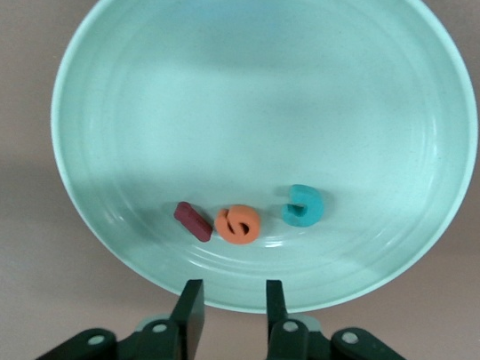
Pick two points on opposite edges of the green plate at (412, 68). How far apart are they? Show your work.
Actual span ≈ 19.3 cm
Edges: (52, 132), (477, 132)
Span in pixels = 477 - 52 = 425 px
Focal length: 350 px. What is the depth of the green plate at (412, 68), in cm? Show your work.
Distance = focal length * actual span / span in pixels = 350 * 19.3 / 425 = 15.9 cm
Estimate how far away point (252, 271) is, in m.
0.218
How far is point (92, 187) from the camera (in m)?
0.185
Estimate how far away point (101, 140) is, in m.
0.176
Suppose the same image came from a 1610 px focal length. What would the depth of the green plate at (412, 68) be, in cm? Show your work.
Distance = focal length * actual span / span in pixels = 1610 * 19.3 / 425 = 73.1 cm
